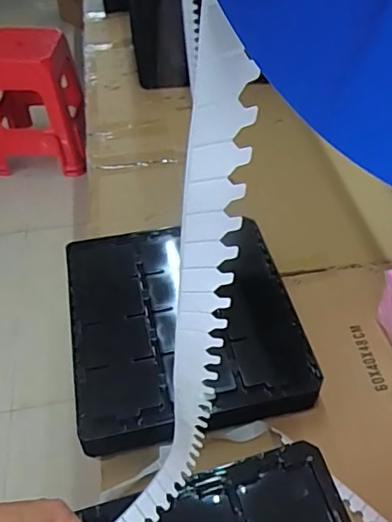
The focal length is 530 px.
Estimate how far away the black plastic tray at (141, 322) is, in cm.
86.3
